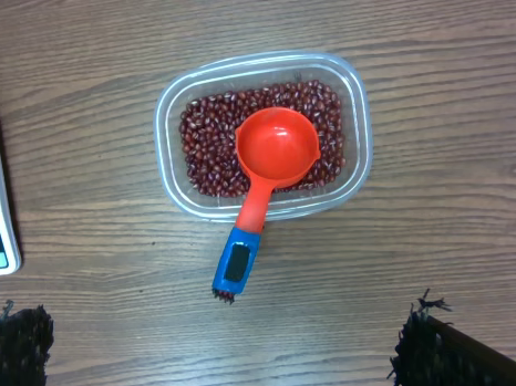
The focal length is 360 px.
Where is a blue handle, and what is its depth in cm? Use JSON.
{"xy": [236, 263], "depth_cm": 25.6}
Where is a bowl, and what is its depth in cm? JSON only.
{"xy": [253, 71], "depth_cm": 26.7}
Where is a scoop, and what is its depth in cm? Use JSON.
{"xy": [275, 134], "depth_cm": 28.8}
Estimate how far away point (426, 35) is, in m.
0.316
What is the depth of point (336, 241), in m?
0.338
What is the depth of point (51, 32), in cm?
35.4
